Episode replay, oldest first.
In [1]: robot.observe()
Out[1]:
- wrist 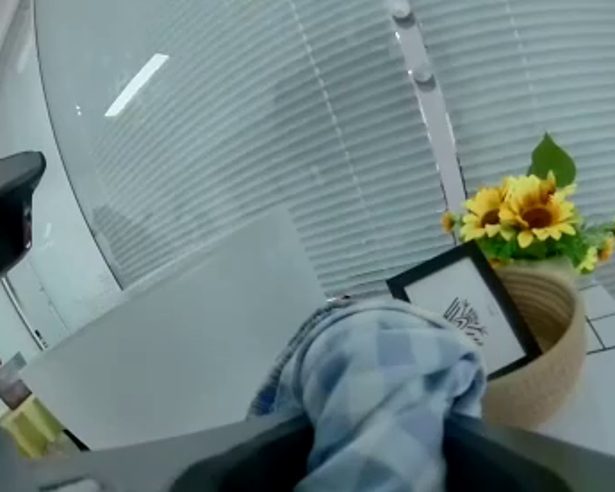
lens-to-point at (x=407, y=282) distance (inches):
11
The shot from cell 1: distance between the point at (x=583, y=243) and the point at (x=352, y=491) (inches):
13
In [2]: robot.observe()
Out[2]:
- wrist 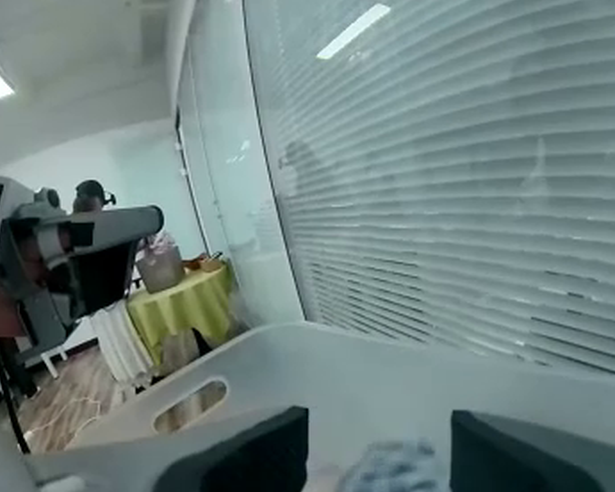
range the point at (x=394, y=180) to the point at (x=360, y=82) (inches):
7
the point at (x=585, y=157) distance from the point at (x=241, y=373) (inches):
17
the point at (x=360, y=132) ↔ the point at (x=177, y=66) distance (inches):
108
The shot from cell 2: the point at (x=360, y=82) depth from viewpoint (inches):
17
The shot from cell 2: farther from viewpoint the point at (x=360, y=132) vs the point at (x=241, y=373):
point at (x=360, y=132)
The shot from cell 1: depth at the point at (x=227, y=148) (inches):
23
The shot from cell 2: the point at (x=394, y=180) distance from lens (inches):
17
